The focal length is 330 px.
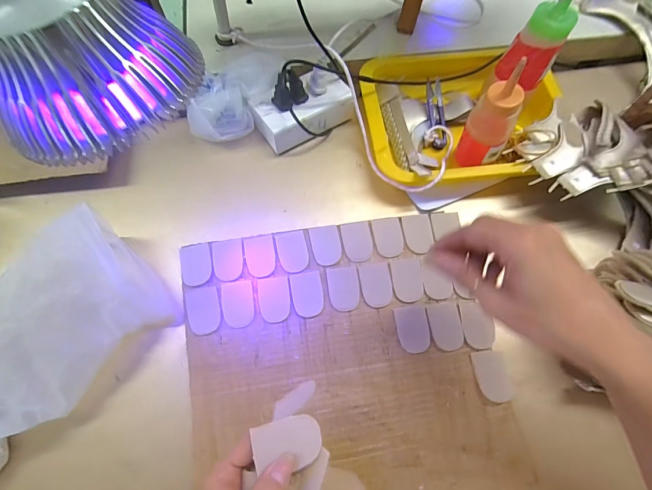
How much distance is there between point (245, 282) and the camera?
14.25 inches

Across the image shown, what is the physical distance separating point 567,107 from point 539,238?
501 mm

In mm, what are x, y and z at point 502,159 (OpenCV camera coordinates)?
(226, -110, 430)

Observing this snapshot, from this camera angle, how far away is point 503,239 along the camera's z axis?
0.732ft

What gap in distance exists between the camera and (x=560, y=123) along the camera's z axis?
15.66 inches

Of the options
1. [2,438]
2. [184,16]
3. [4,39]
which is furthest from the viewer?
[184,16]

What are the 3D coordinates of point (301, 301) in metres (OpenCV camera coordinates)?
(-0.027, 0.059, 0.355)

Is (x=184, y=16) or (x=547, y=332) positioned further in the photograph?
(x=184, y=16)

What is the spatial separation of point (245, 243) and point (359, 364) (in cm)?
17.8

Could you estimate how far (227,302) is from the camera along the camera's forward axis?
1.158 ft

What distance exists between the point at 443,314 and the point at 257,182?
270 millimetres

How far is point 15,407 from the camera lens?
287mm

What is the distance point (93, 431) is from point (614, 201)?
0.604m

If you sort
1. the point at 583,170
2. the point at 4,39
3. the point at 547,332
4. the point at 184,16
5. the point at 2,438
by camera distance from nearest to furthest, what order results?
the point at 4,39 < the point at 547,332 < the point at 2,438 < the point at 583,170 < the point at 184,16

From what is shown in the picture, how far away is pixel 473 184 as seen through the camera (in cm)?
40.7

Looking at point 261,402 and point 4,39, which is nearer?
point 4,39

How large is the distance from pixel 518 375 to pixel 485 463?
0.088 metres

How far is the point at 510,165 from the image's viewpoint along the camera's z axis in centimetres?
38.7

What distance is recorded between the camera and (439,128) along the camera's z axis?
16.91 inches

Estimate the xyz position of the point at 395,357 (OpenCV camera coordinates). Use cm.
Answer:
(7.0, 11.4, 33.9)

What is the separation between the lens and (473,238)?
241 millimetres

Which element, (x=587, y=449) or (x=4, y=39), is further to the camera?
(x=587, y=449)

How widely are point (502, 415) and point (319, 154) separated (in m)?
0.352
